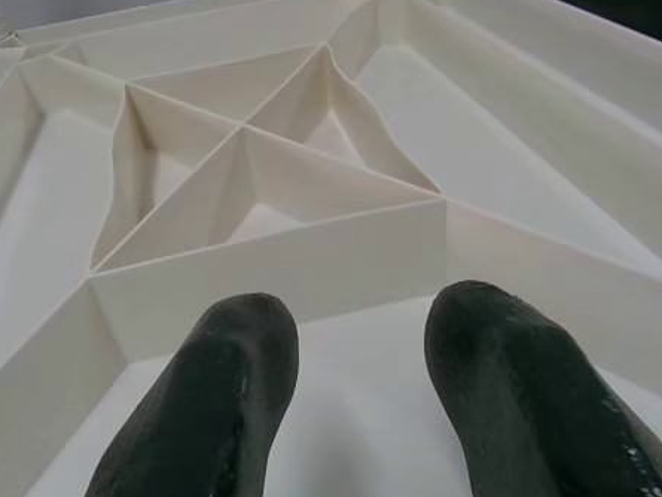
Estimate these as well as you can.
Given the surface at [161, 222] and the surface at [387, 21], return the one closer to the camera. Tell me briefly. the surface at [161, 222]
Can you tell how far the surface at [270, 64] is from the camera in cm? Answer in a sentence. It's roughly 31.4 cm from the lens.
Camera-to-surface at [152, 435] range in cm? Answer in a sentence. It's roughly 6.2 cm from the lens.
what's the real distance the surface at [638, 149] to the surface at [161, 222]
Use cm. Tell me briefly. About 16.3 cm apart.
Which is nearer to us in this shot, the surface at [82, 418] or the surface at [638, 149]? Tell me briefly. the surface at [82, 418]
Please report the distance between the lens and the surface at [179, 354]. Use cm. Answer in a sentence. It's 7.4 cm away.
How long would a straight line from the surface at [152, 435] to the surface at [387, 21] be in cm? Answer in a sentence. I'd say 37.0 cm.
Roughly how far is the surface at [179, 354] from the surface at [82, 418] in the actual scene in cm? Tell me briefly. About 11.1 cm.
